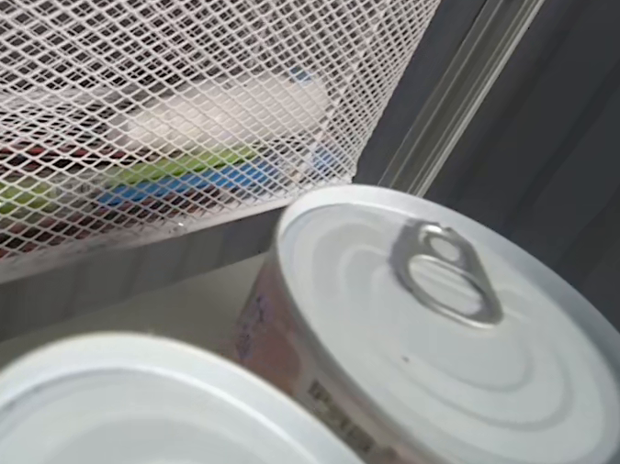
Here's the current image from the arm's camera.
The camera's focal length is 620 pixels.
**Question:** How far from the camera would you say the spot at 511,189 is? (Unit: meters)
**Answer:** 0.716 m.

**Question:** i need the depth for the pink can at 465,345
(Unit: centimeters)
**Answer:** 13.8 cm.

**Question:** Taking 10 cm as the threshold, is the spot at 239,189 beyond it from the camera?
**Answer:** Yep.

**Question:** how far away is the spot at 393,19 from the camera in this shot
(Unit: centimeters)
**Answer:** 25.1 cm.

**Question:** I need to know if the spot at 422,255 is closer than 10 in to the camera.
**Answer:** Yep.

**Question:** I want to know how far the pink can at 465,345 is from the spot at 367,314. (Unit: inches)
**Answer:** 0.8 in.

